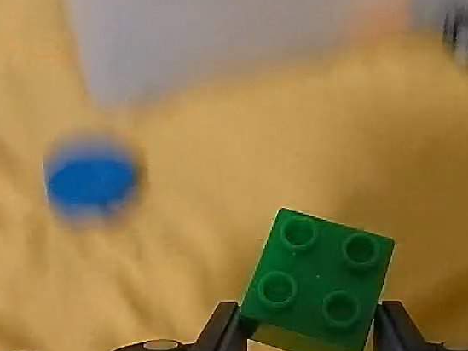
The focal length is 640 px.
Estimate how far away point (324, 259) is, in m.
0.14
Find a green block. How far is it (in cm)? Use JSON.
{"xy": [311, 297], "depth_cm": 13.5}
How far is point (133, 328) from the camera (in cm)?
20.4
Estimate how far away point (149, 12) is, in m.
0.26
